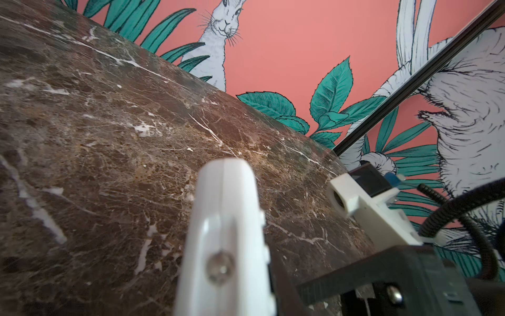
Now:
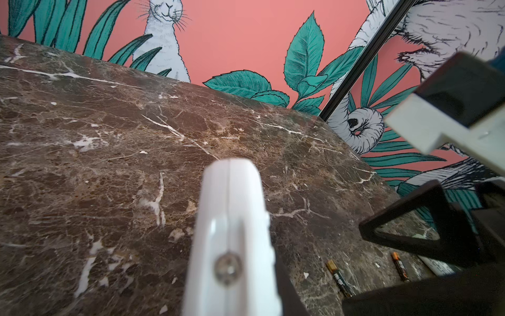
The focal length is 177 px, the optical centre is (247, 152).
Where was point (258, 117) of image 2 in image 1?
[282, 139]
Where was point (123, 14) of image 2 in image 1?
[185, 21]
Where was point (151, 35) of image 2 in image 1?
[204, 44]
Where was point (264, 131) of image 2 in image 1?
[288, 153]
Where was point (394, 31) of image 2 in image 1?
[417, 90]
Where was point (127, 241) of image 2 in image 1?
[177, 231]
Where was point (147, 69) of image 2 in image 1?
[191, 72]
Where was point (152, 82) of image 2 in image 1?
[197, 85]
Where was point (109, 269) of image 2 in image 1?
[162, 254]
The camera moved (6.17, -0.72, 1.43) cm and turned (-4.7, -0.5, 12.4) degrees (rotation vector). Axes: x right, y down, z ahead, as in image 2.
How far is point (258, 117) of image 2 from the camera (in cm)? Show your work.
Match in image 1: (282, 139)
Lens distortion: small
Corrected for the turn = (282, 139) rotated by (4.7, 0.5, -12.4) degrees = (279, 117)
Parallax in x = 279 − 258 = 21 px
Pixels from centre = 279 − 247 = 32 px
Depth = (focal length × move right − pixels from centre × move ahead) ÷ parallax = (177 × 6.17 − 32 × 1.43) ÷ 21 = (1092.09 − 45.76) ÷ 21 = 1046.33 ÷ 21 = 49.8 cm
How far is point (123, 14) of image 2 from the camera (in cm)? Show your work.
Match in image 1: (185, 21)
Lens distortion: small, but non-square pixels can throw off triangulation
Depth by eye ≈ 36.8 cm
